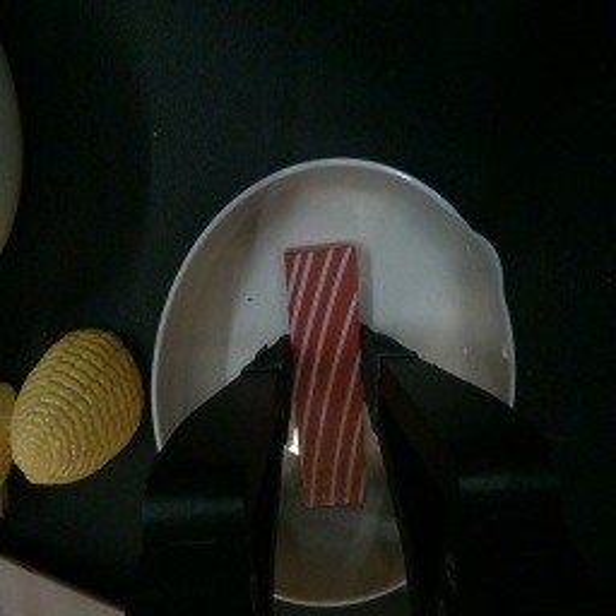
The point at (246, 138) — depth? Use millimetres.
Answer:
roughly 111 mm
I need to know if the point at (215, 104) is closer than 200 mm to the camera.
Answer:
yes
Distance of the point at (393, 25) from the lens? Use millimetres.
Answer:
roughly 106 mm
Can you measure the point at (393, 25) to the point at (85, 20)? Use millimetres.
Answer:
roughly 87 mm
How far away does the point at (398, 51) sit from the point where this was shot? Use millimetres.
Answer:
roughly 107 mm
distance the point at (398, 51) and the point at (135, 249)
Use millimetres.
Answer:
roughly 90 mm
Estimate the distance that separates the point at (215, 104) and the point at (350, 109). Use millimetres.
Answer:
roughly 39 mm
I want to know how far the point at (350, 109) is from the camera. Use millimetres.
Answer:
roughly 110 mm
